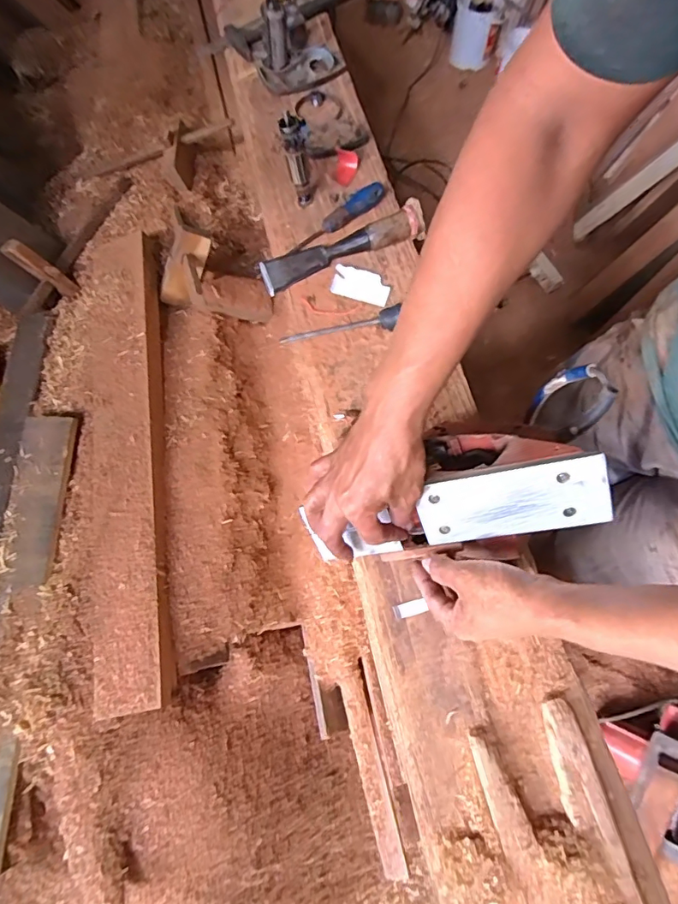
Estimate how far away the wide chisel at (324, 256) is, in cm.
71.5
